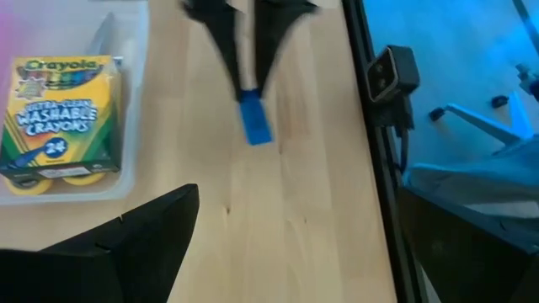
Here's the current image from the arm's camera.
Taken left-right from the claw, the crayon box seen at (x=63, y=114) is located 17 centimeters left.
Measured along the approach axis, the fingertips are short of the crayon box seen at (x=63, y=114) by 11 centimeters.
